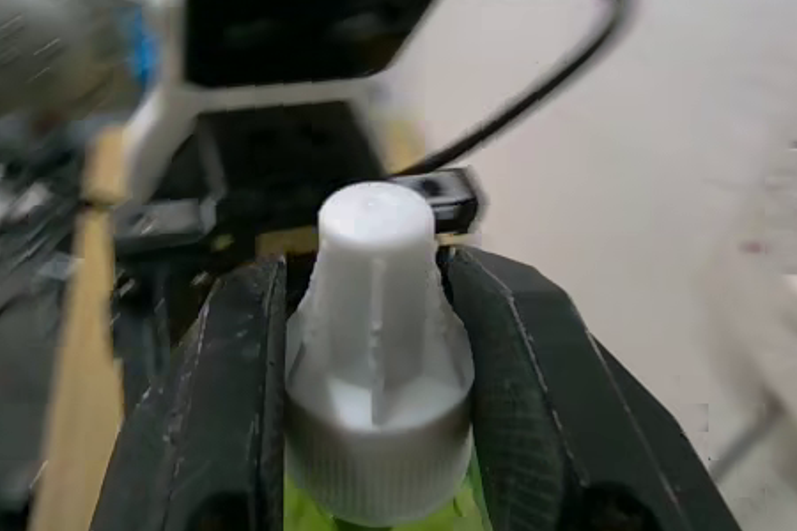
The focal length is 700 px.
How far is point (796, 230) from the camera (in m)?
0.190
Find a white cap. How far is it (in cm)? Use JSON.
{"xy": [379, 363], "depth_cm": 8.2}
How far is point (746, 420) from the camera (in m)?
0.251
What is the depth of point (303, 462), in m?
0.089
